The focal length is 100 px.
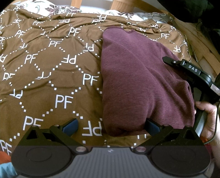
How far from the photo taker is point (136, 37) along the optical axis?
9.65 inches

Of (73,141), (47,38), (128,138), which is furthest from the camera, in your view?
(47,38)

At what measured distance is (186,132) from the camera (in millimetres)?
71

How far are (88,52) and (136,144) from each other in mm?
226

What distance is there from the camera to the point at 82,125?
15.0cm

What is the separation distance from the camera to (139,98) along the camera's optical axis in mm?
138

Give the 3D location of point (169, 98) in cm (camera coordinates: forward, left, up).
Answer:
(16.5, -10.7, -0.6)

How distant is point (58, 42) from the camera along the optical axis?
0.212 m

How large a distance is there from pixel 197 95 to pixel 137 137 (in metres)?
0.176

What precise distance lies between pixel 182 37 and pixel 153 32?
0.137 m

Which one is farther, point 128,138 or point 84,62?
point 84,62

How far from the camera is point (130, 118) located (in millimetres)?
131

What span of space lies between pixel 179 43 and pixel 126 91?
1.078 ft

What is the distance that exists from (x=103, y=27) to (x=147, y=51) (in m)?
0.150

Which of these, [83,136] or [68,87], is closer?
[83,136]

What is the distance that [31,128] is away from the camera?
72 mm

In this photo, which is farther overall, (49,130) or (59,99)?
(59,99)

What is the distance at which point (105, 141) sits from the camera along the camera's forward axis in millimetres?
150

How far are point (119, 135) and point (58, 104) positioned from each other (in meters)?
0.114

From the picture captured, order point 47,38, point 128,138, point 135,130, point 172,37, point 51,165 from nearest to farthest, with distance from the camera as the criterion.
point 51,165
point 135,130
point 128,138
point 47,38
point 172,37

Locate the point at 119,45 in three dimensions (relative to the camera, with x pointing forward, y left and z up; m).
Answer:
(0.192, -0.016, 0.103)

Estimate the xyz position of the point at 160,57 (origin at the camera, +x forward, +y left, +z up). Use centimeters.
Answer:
(21.9, -12.3, 9.3)

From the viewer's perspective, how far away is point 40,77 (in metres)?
0.164
